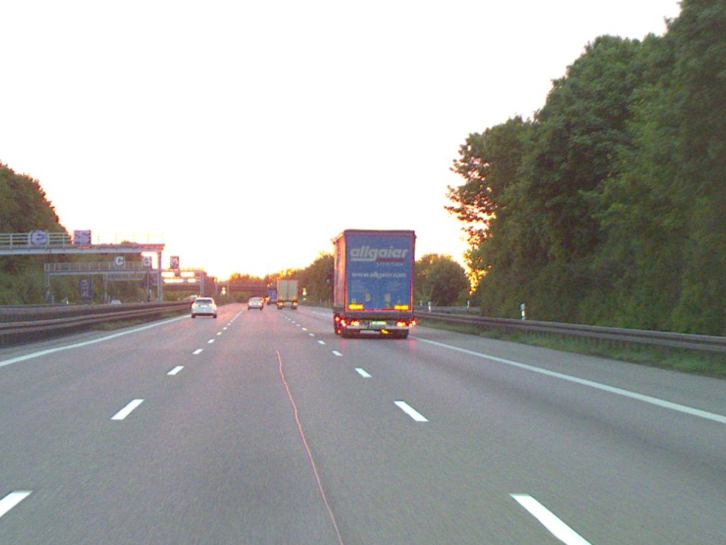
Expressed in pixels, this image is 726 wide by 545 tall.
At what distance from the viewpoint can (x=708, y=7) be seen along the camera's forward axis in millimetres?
63861

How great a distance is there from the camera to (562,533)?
1669cm

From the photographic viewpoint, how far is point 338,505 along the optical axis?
18599 millimetres

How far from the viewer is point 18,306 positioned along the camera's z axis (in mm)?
69030
